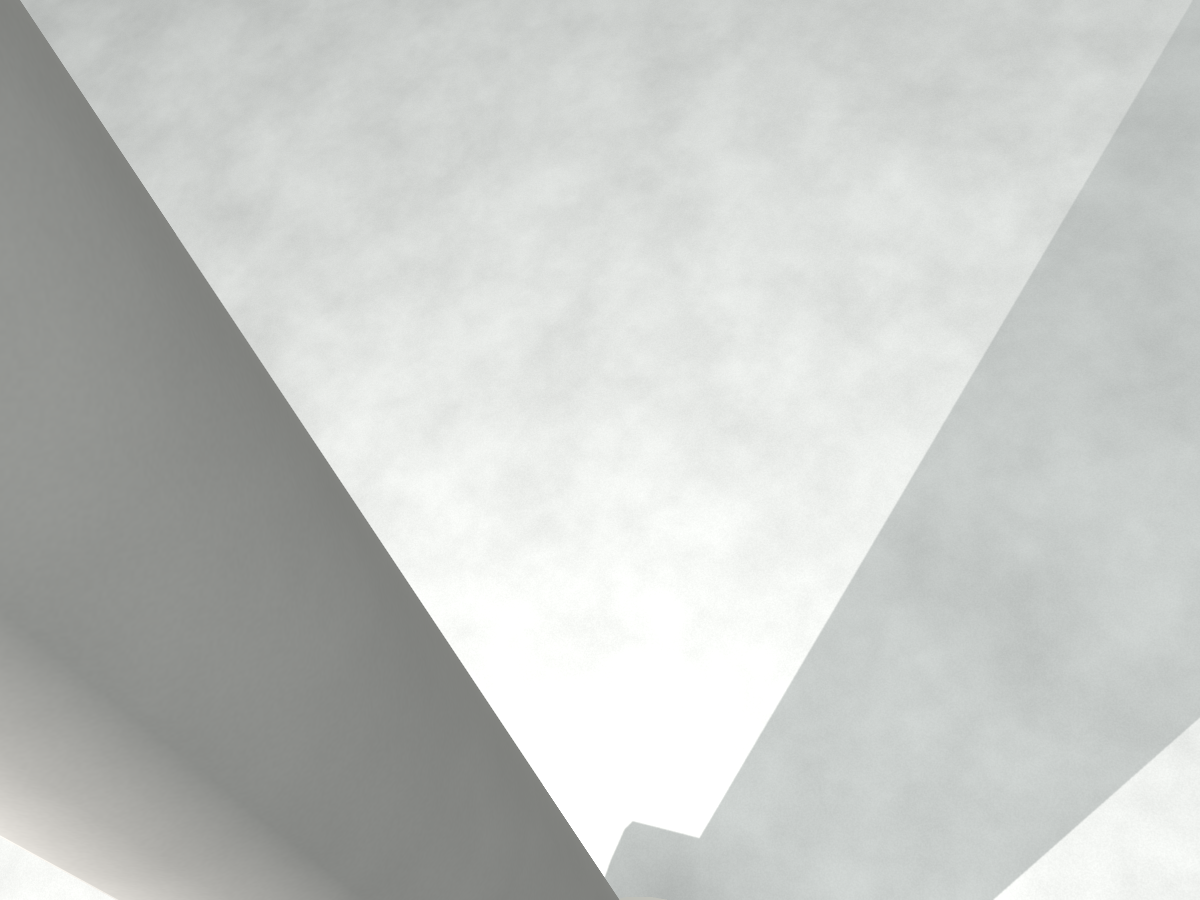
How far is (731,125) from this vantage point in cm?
72.3

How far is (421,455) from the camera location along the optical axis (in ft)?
2.21

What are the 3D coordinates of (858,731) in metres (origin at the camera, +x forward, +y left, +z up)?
(0.552, -0.115, -0.125)

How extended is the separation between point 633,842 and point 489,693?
102 millimetres

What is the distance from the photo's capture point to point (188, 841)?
0.517ft

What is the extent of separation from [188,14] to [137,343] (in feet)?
2.84

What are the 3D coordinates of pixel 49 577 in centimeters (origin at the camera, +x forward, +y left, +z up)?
(11.6, 5.2, -1.2)

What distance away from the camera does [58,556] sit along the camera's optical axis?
116 millimetres

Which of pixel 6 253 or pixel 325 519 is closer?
pixel 6 253

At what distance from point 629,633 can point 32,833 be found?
1.505 ft

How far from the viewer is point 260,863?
0.17 m

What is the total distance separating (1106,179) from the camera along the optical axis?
64.7 cm

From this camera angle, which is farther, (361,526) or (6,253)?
(361,526)

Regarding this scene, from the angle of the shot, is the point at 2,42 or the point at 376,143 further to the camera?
the point at 376,143

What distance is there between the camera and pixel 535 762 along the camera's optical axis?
22.90 inches

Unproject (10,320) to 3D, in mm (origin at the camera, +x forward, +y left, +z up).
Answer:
(103, 49, 11)

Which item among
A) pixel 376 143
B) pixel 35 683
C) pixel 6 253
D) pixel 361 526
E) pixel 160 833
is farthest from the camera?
pixel 376 143

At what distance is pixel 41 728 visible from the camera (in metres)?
0.13

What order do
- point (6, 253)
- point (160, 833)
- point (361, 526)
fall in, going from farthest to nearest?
point (361, 526), point (160, 833), point (6, 253)

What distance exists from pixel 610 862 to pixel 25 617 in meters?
0.47

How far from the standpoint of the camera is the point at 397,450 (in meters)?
0.68

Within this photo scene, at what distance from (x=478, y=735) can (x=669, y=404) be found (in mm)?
446

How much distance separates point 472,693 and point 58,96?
0.442 feet
